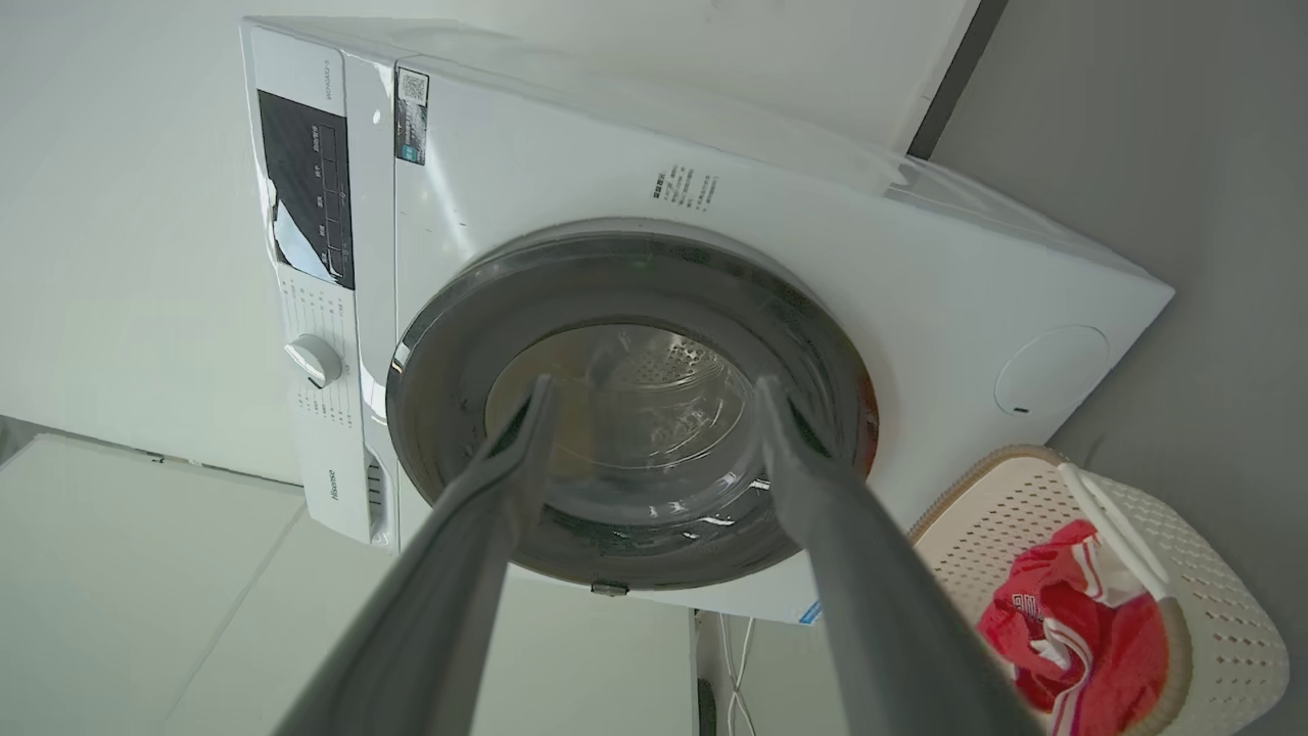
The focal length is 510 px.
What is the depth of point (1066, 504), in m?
0.496
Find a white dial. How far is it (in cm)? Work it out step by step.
Position in the image: (315, 359)
Endpoints: (298, 338), (332, 381)
Span in the image = √((332 - 298)² + (381 - 338)²) = 55 px
True span ≈ 5.3 cm
Depth = focal length × true span / span in the image = 510 × 5.3 / 55 = 49.1 cm
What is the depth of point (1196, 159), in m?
0.478
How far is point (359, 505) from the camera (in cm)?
62.9
